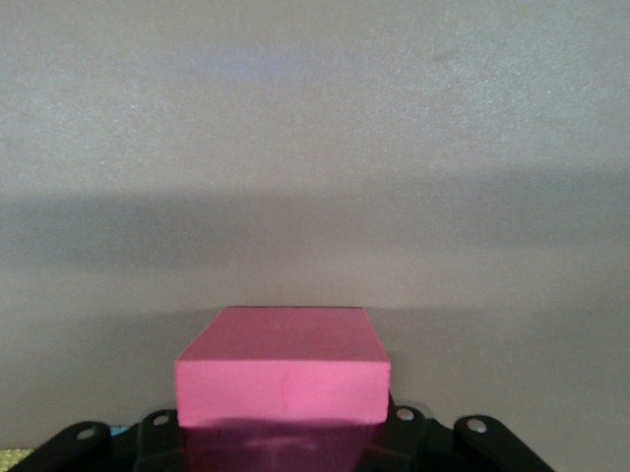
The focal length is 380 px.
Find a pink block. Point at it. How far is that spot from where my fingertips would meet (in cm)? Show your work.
Where the fingertips would meet: at (292, 376), depth: about 16.4 cm
Pink block: at (285, 364), depth: about 10.6 cm
Ahead = object depth - fingertip depth = 10.6 - 16.4 = -5.8 cm
Right of the fingertips: about 0.2 cm
Down from the fingertips: about -2.4 cm
Distance = sqrt(ahead^2 + right^2 + down^2) = sqrt((-5.8)^2 + 0.2^2 + (-2.4)^2) = 6.3 cm
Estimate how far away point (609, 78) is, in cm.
14.4
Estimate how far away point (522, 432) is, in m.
0.175
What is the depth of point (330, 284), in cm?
16.2
